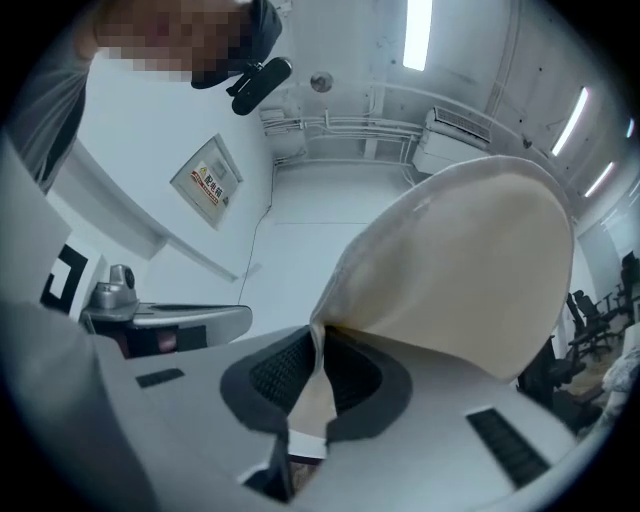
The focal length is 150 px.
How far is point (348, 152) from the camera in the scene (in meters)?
1.71

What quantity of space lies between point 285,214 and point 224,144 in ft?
2.68

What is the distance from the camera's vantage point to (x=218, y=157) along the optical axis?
2.669 feet

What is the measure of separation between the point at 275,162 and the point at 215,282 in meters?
1.51

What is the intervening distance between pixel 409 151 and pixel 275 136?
1.59 metres

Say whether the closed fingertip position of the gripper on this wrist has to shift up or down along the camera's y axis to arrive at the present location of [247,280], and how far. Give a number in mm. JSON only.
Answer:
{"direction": "down", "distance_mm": 150}

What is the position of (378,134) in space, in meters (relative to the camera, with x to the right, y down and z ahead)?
(0.640, -1.329, 1.326)

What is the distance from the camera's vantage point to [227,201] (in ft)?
3.18

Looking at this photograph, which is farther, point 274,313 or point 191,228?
point 274,313

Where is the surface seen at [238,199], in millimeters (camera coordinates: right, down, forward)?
(-630, -439, 1050)

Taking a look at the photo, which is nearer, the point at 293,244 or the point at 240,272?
the point at 240,272

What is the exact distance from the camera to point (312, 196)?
5.051 ft

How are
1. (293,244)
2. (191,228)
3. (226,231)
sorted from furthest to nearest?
(293,244)
(226,231)
(191,228)

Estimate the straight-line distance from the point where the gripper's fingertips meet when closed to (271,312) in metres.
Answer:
1.07

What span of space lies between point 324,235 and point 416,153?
58.53 inches

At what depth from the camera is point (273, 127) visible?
1.27 meters

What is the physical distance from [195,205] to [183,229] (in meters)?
0.18

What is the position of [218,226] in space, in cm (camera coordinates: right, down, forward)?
(-67.1, -19.6, 88.3)

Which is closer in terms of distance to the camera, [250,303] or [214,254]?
[214,254]

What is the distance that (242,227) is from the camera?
113.4 cm

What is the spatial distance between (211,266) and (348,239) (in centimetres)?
106.9

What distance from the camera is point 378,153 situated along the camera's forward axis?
167.2 cm

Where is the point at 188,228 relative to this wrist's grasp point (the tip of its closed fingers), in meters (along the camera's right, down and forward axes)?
(-0.679, -0.198, 0.531)

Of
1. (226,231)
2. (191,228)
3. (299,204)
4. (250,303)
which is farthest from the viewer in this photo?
(299,204)

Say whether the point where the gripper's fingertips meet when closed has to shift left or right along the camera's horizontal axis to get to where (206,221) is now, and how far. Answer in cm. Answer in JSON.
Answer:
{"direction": "left", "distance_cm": 69.3}

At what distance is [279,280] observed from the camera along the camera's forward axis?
116.3 cm

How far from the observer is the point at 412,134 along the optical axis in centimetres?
123.9
